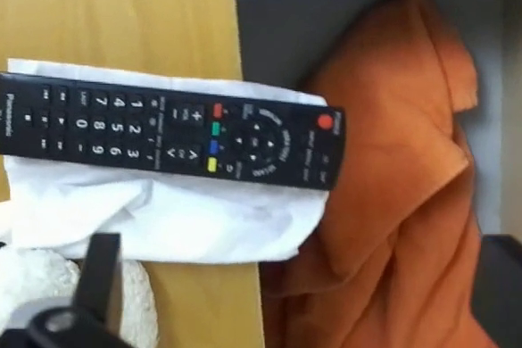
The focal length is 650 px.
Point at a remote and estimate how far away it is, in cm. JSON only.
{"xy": [62, 120], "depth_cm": 38.4}
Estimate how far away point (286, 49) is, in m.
0.615
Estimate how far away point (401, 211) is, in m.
0.576
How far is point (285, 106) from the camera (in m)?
0.377
